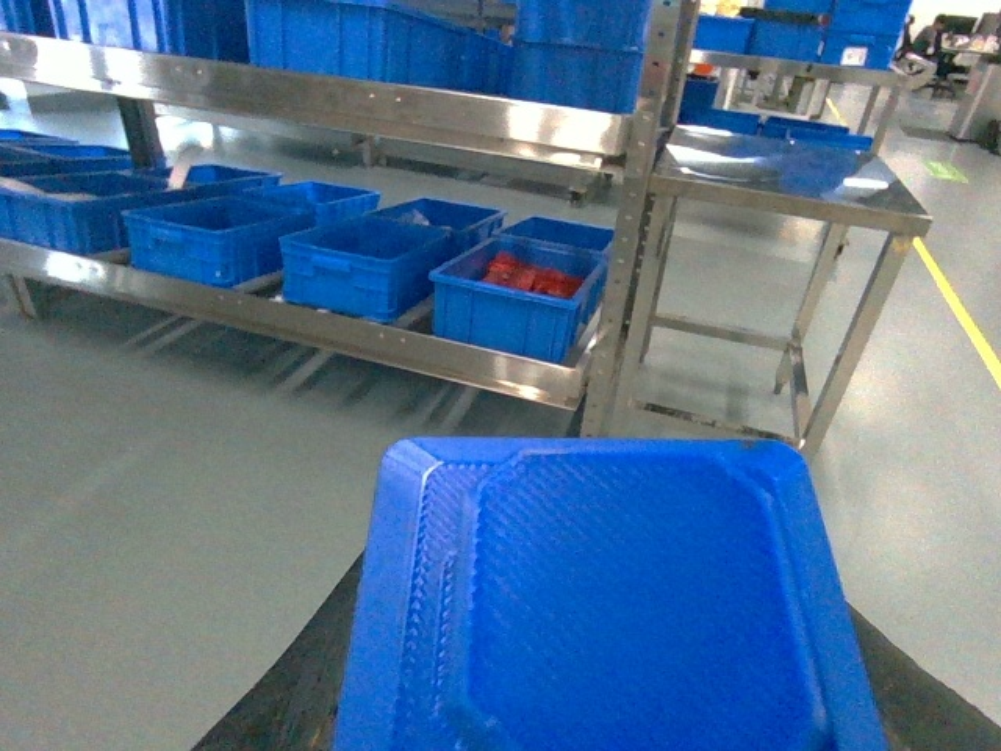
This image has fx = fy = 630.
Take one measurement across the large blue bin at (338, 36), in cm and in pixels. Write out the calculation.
Physical size ≈ 52.0 cm
Opposite edges: (249, 27), (466, 49)
Size in pixels = √((466 − 249)² + (49 − 27)²) = 218 px
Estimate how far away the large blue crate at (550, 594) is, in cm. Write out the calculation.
Physical size ≈ 5.0 cm
Opposite edges: (358, 594), (843, 594)
Size in pixels = 843 − 358 = 485 px
Distance from the camera = focal length × physical size / size in pixels = 630 × 5.0 / 485 = 6.5 cm
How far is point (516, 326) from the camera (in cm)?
145.0
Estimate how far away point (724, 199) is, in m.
1.282
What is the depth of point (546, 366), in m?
1.439
